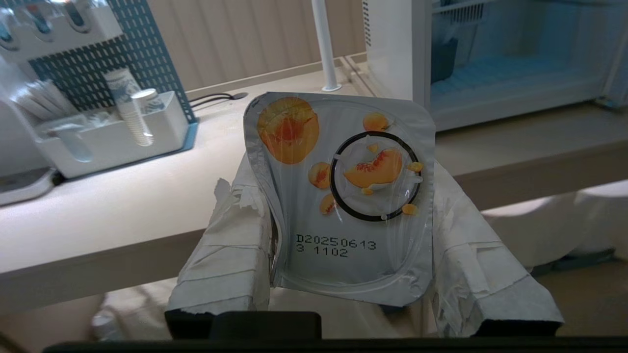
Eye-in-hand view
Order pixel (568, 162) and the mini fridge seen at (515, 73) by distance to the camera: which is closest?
pixel (568, 162)
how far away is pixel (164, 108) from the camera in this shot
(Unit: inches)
about 28.3 inches
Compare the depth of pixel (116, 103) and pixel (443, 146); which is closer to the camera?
pixel (443, 146)
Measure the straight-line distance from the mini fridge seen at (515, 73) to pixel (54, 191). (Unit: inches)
about 39.5 inches
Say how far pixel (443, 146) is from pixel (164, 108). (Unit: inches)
about 23.4 inches
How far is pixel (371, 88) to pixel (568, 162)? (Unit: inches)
about 17.1 inches
